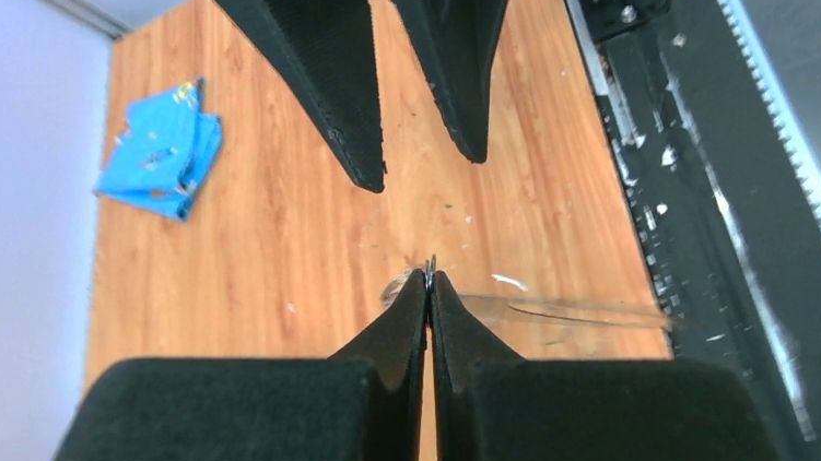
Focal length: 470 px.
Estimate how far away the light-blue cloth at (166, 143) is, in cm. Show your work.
Real size ≈ 18.7 cm
Edge pixels: (141, 206), (192, 82)
Apparent size = √((192 − 141)² + (206 − 82)²) = 134 px
Depth = focal length × real size / apparent size = 470 × 18.7 / 134 = 65.6 cm
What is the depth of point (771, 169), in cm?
35.4
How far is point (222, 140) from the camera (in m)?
0.623
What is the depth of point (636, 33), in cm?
42.3
